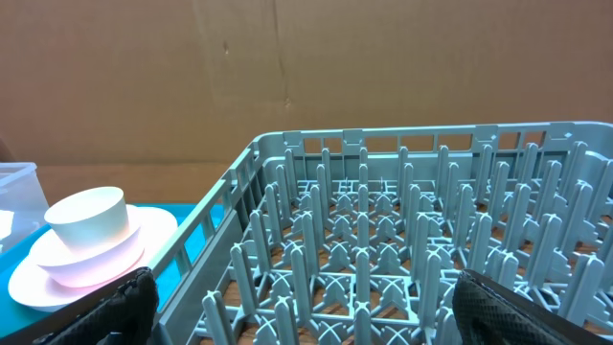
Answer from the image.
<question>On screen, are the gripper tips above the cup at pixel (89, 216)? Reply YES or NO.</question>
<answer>NO</answer>
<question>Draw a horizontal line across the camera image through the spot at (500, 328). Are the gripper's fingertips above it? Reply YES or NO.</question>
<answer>YES</answer>
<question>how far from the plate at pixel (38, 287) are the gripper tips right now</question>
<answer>40 cm</answer>
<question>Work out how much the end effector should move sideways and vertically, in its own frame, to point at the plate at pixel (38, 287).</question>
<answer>left 30 cm / down 19 cm</answer>
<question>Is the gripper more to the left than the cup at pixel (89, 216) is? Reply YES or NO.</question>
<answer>NO</answer>
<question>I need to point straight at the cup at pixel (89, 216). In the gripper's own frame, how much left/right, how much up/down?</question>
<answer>left 23 cm / down 11 cm</answer>
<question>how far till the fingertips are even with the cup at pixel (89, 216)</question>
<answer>21 cm</answer>
